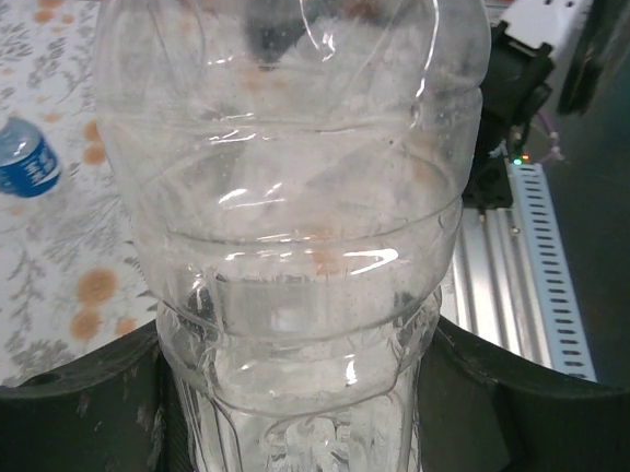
Q: What distance separates the blue-labelled bottle at (16, 160) from the spot at pixel (19, 177), in centimetres?
A: 1.8 centimetres
Q: distance from camera to the blue-labelled bottle at (16, 160), in centimetres?
A: 35.9 centimetres
Q: From the camera's point of view, which is nearer: the spot at pixel (527, 256) or the spot at pixel (6, 325)?
A: The spot at pixel (6, 325)
Q: How much distance separates the camera from the spot at pixel (520, 216), in centimetres?
A: 50.5 centimetres
Q: In this picture, how far from the camera is the spot at pixel (520, 93), in centimetres?
A: 42.5 centimetres
Q: What depth does the camera see the spot at pixel (465, 315) at, in centimetres?
A: 44.1 centimetres
Q: From this vantage point, how far off is the spot at pixel (517, 173), in centimetres?
A: 53.7 centimetres
